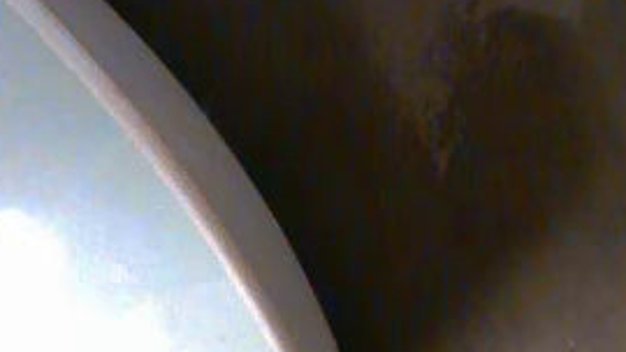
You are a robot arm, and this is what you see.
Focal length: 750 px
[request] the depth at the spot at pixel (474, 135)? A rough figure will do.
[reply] Somewhere near 3 inches.
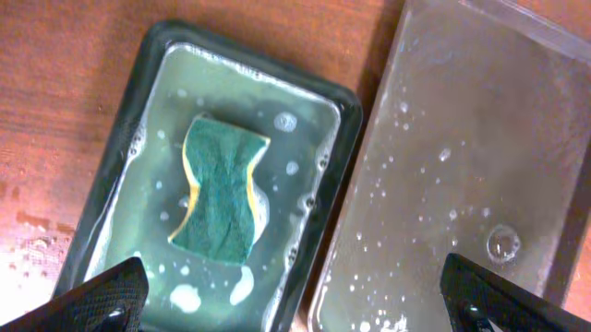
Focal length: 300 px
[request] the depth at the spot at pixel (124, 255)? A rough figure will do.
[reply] Somewhere near 10 inches.
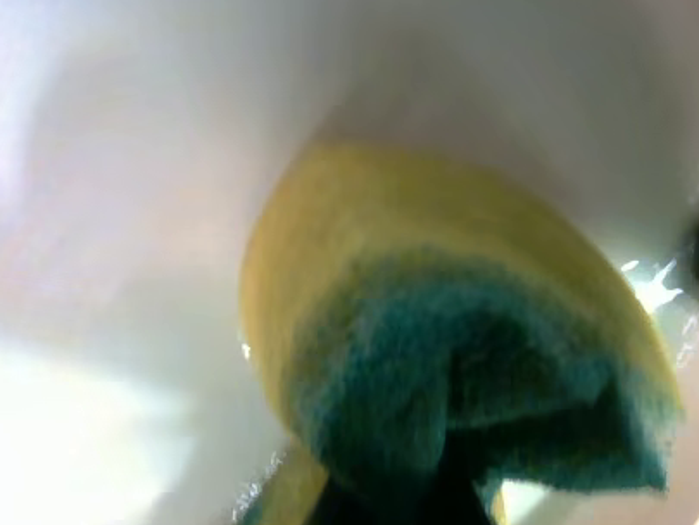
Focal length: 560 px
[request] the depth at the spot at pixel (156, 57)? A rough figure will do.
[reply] Somewhere near 3 inches.
